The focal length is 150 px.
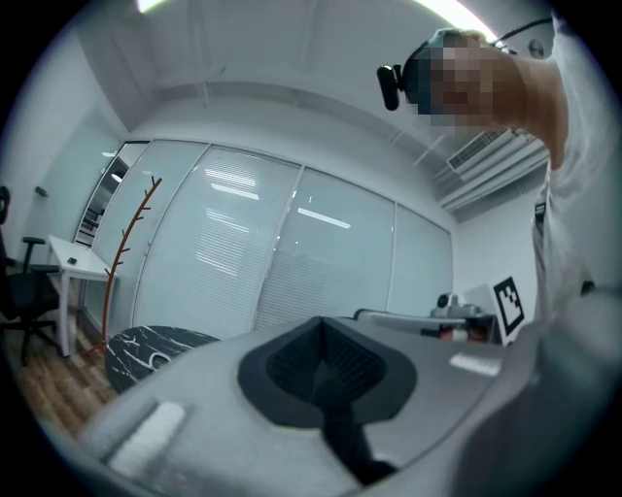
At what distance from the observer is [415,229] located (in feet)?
4.941

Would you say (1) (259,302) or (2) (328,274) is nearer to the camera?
(1) (259,302)

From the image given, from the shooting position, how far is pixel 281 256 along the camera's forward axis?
1.152 m

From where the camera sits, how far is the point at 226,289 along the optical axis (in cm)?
100.4

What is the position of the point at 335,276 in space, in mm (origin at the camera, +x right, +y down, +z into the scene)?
(181, 242, 1202)

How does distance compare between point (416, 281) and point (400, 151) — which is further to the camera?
point (400, 151)

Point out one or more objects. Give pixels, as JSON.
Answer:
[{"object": "marble table", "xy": [135, 350]}]

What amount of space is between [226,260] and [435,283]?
7.133ft

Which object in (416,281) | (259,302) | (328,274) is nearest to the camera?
(259,302)

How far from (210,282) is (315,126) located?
207.2 centimetres

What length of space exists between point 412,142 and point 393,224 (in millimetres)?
1484

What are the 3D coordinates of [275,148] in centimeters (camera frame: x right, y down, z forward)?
(-41.1, -106.1, 136.2)

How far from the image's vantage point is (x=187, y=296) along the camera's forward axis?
910 millimetres

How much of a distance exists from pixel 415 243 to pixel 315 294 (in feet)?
4.104

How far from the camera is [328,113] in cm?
167.1

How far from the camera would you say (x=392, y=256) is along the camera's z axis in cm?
135.5

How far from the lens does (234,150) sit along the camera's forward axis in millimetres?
1285

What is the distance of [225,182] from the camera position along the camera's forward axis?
1194 mm
